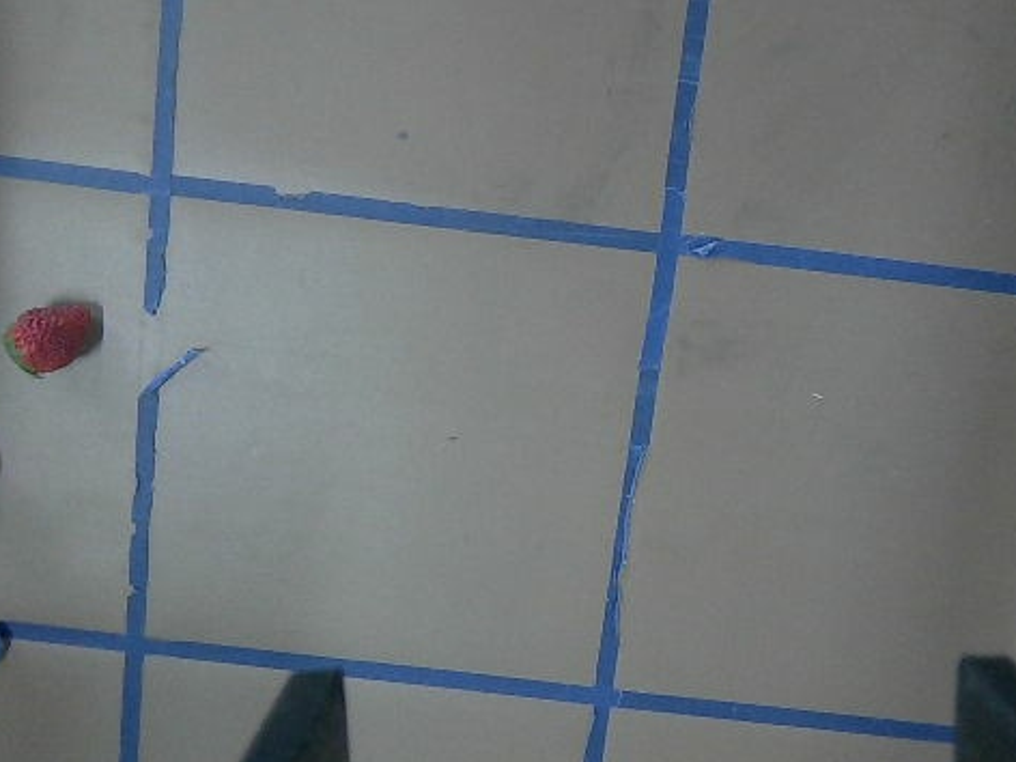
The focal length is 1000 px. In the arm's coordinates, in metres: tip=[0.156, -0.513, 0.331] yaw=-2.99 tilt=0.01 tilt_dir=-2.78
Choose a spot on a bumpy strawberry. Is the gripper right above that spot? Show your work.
Bumpy strawberry: pixel (52, 334)
Spot straight below the gripper: (596, 374)
Error right in the picture ~ -0.254 m
Error up in the picture ~ 0.028 m
Picture right, in the arm's axes = (cos(yaw), sin(yaw)) = (cos(-2.99), sin(-2.99)) = (-0.989, -0.151)
Picture up, in the arm's axes = (-sin(yaw), cos(yaw)) = (0.151, -0.989)
Move = error right * picture right + error up * picture up = -0.254 * (-0.989, -0.151) + 0.028 * (0.151, -0.989) = (0.255, 0.011) m
New position = tip + move = (0.156, -0.513) + (0.255, 0.011) = (0.411, -0.502) m
Distance to move = sqrt(0.255**2 + 0.011**2) = 0.255 m
Lined up (within 0.02 m)? 0.255 >= 0.02, so no
